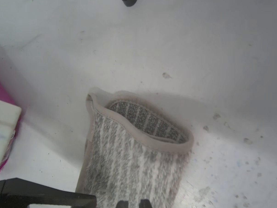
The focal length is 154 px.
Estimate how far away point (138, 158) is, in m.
0.159
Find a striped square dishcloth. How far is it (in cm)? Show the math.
Pixel: (134, 158)
Edges: (84, 153), (179, 185)
Span in pixels = sqrt((179 - 84)^2 + (185 - 153)^2) = 100 px
Physical span: about 11.3 cm
Distance from the camera = focal length * physical span / span in pixels = 154 * 11.3 / 100 = 17.4 cm
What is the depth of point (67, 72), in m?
0.197
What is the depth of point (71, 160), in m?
0.214
